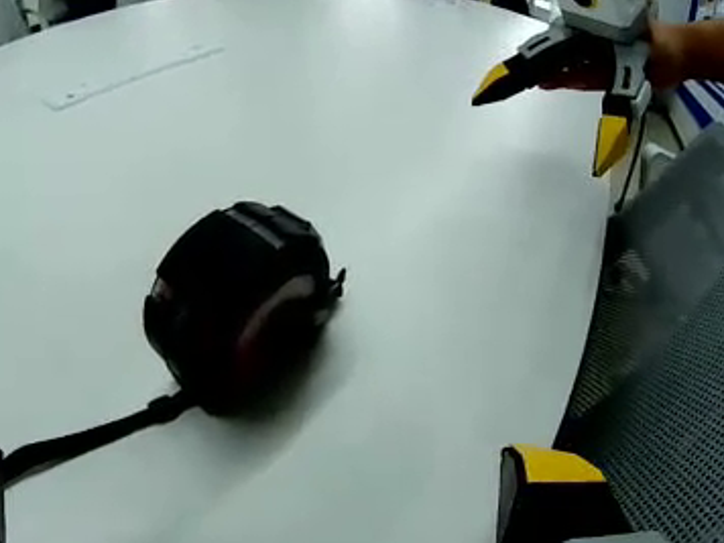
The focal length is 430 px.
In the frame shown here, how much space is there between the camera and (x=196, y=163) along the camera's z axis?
0.340 m

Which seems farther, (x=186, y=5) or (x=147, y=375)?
(x=186, y=5)

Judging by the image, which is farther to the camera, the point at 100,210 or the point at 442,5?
the point at 442,5

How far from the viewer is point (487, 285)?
287 millimetres

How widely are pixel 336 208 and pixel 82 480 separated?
9.80 inches

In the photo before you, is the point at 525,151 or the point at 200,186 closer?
the point at 200,186

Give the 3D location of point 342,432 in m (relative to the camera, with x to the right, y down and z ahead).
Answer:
(-0.007, 0.078, 0.199)

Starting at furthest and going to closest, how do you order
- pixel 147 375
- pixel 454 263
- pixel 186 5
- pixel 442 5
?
pixel 442 5
pixel 186 5
pixel 454 263
pixel 147 375

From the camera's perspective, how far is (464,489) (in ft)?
0.615

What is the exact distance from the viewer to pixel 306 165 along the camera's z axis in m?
0.359

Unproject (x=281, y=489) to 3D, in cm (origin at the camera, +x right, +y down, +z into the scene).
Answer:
(-3.1, 9.8, 17.3)

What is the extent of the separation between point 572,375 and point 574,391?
1.2 centimetres

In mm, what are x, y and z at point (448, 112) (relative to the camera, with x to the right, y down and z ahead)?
(113, -191, 500)

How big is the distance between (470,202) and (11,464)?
36.7 centimetres

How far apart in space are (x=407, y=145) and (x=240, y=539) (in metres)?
0.367

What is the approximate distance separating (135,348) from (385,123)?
347 mm

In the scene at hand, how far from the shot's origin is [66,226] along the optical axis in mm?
261

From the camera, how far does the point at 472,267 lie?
29.9 centimetres

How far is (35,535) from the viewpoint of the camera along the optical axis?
12.3 centimetres

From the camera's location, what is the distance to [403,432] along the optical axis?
205 millimetres

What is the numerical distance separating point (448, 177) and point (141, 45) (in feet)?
1.889

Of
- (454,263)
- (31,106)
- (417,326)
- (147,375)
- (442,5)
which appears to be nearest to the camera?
(147,375)

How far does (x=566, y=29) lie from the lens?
12.34 inches
